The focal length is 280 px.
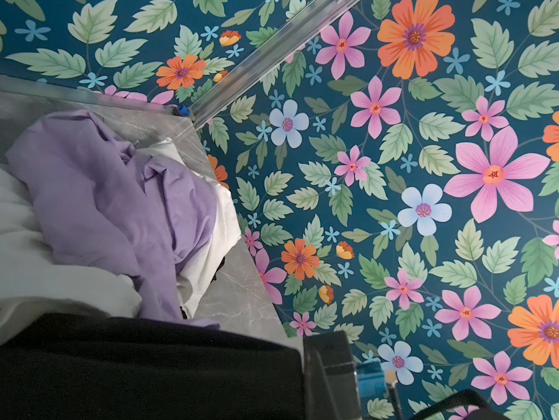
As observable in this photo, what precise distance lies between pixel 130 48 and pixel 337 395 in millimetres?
476

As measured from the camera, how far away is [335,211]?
55.7 centimetres

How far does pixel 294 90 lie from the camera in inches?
21.73

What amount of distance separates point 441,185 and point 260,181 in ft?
1.182

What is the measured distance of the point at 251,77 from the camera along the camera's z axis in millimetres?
560

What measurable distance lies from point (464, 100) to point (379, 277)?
33.0cm

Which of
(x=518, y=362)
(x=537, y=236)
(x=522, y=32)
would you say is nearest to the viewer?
(x=522, y=32)

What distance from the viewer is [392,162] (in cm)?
49.0

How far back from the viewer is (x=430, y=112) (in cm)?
44.8

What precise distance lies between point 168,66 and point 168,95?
8.3 centimetres

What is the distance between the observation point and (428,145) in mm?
457

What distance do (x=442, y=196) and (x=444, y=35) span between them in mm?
244

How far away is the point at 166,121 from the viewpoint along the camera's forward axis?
0.540m

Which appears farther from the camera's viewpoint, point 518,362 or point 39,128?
point 518,362

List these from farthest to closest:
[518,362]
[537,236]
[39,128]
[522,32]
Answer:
[518,362], [537,236], [522,32], [39,128]

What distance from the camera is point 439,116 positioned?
17.40 inches

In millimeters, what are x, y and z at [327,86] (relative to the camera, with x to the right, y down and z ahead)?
(92, -218, 521)

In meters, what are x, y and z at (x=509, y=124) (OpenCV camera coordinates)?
(0.359, -0.124, 0.399)

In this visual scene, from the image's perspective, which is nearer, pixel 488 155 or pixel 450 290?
pixel 488 155

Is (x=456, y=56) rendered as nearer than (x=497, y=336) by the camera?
Yes

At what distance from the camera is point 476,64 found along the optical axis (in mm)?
407

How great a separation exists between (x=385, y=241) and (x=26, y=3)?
56.8 cm

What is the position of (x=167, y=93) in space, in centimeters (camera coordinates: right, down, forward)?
(-20.8, -20.6, 55.4)
